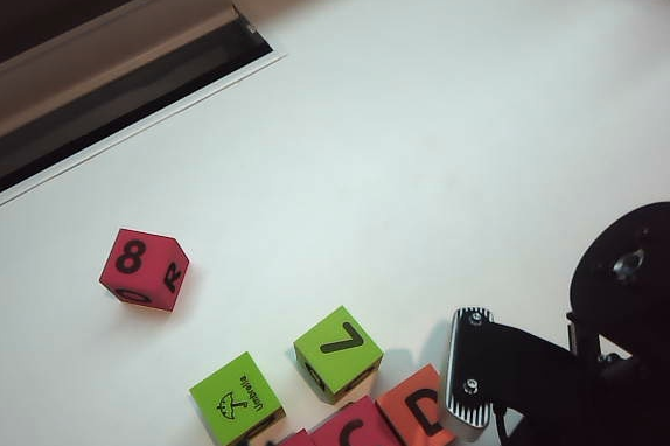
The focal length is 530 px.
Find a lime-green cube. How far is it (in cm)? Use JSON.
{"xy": [238, 403], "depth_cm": 39.2}
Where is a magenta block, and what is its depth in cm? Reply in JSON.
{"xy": [357, 444], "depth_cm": 37.6}
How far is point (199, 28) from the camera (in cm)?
62.4
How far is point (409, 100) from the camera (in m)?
0.565
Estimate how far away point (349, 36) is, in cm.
60.7
